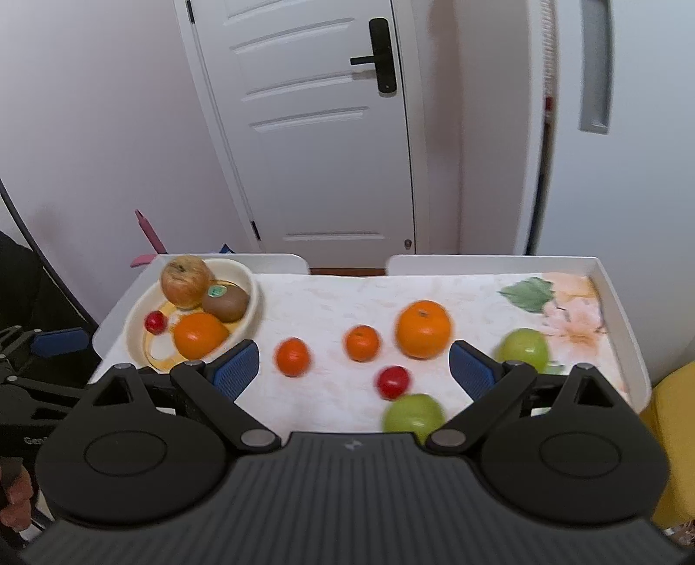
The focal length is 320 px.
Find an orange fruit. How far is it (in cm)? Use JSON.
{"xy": [423, 326], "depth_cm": 29.5}
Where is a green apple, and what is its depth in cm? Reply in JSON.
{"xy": [527, 346], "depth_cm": 24.4}
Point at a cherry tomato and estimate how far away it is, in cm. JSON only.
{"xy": [392, 383], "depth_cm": 27.2}
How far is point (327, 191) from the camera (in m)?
1.341
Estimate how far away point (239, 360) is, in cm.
10.9
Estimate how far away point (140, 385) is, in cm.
7.0
